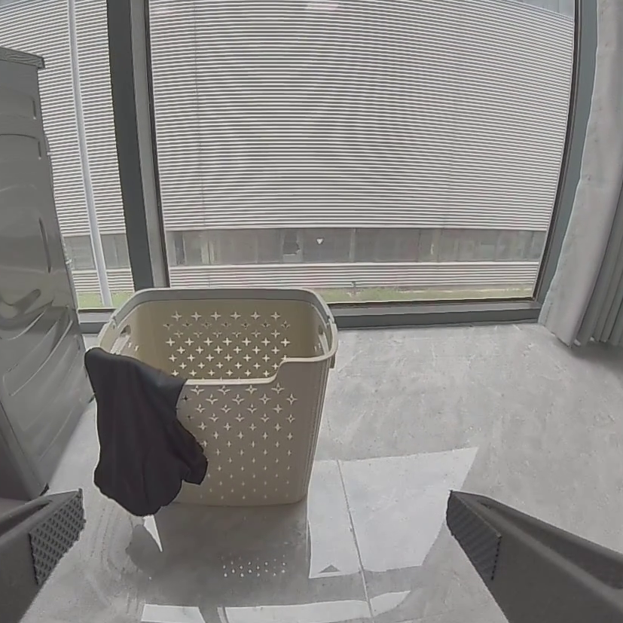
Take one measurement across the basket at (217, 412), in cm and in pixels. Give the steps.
Physical span ≈ 42.0 cm
Opposite edges: (217, 288), (217, 504)
Span in the image = 504 - 288 = 216 px
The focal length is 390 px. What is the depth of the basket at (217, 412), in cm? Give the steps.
Distance = focal length × physical span / span in the image = 390 × 42.0 / 216 = 75.8 cm
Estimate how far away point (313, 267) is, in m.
1.32
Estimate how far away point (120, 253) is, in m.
1.25
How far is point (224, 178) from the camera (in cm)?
119.3
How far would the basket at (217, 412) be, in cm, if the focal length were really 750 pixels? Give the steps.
Distance = focal length × physical span / span in the image = 750 × 42.0 / 216 = 145.8 cm
